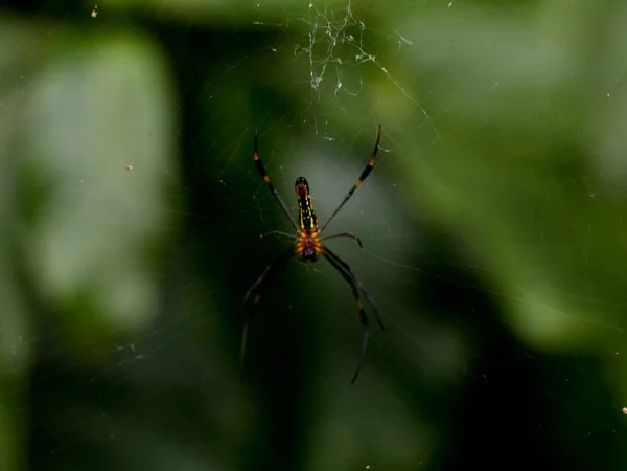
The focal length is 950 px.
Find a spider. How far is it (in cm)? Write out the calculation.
Location: (312, 248)
Edge pixels: (256, 131), (352, 382)
Size in pixels = √((352 − 256)² + (382 − 131)²) = 269 px
Physical size ≈ 12.0 cm
Distance from the camera = focal length × physical size / size in pixels = 950 × 12.0 / 269 = 42.4 cm
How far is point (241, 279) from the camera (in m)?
0.382
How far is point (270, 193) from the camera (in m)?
0.404
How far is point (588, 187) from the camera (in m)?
0.368
